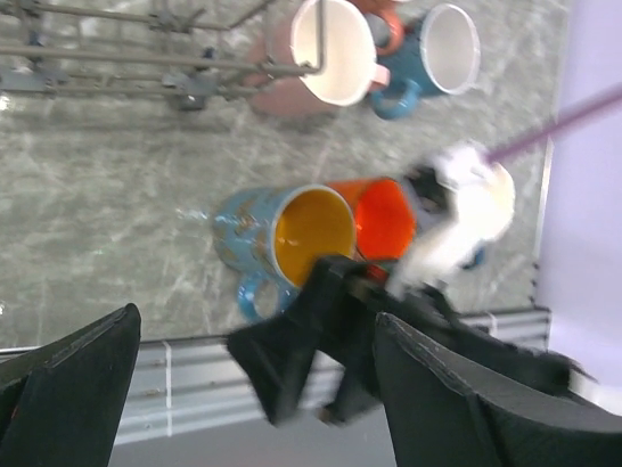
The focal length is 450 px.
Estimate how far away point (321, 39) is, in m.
0.288
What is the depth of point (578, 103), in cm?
75.0
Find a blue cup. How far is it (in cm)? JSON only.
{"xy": [436, 62], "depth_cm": 45.7}
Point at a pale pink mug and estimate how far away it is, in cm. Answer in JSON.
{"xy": [350, 73], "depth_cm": 37.4}
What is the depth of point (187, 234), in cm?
42.3
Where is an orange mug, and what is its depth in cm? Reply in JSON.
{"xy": [385, 223], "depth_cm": 48.2}
